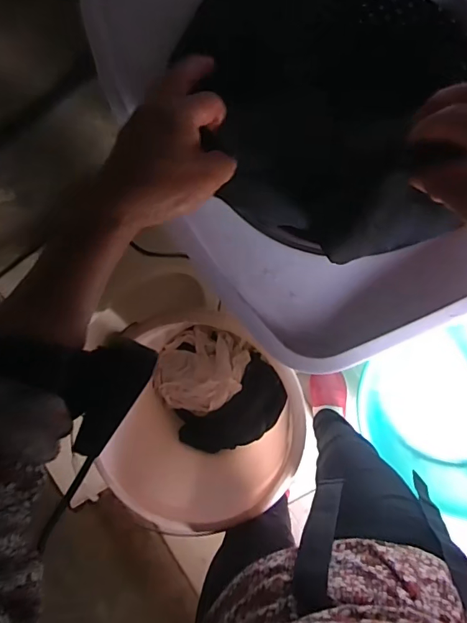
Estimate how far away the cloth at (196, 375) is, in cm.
103.0
